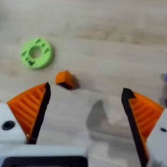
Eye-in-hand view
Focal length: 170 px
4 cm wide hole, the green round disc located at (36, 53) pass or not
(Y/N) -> N
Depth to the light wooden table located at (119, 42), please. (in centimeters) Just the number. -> 42.6
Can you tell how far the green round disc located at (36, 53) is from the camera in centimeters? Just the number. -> 46.1
